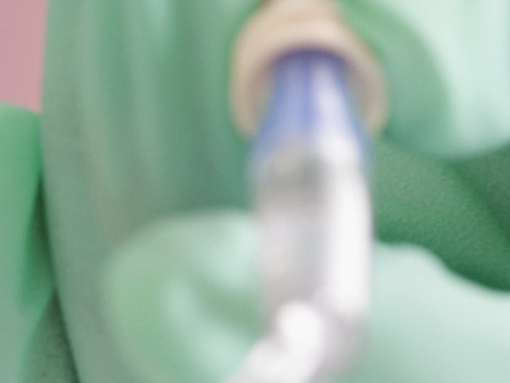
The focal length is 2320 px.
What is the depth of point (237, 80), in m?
0.21
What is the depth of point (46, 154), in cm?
23.1
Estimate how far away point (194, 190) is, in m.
0.22
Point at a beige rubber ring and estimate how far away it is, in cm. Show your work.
Pixel: (300, 32)
Edge pixels: (235, 46), (379, 67)
Apparent span = sqrt((379 - 235)**2 + (67 - 46)**2) = 146 px
Real span ~ 1.3 cm
Distance = focal length * real span / apparent span = 2320 * 1.3 / 146 = 20.7 cm
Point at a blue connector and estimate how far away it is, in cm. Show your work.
Pixel: (314, 205)
Edge pixels: (304, 53), (325, 369)
Apparent span = sqrt((325 - 304)**2 + (369 - 53)**2) = 317 px
Real span ~ 2.7 cm
Distance = focal length * real span / apparent span = 2320 * 2.7 / 317 = 19.8 cm
